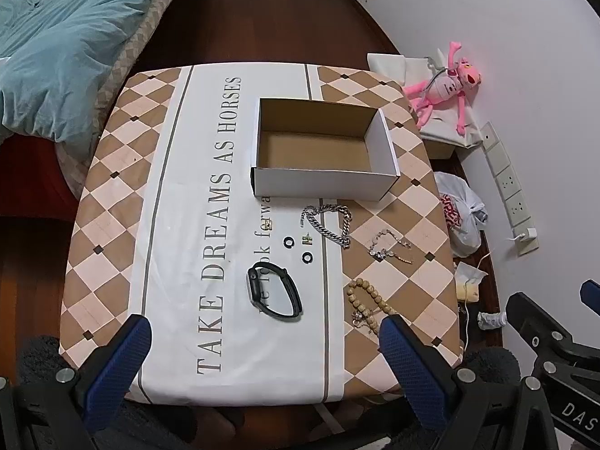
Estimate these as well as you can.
Determine the physical width of the black smartwatch. I need it in millimeters. -> It's about 54 mm across.
nearer the camera? the cardboard box or the black smartwatch -> I'd say the black smartwatch.
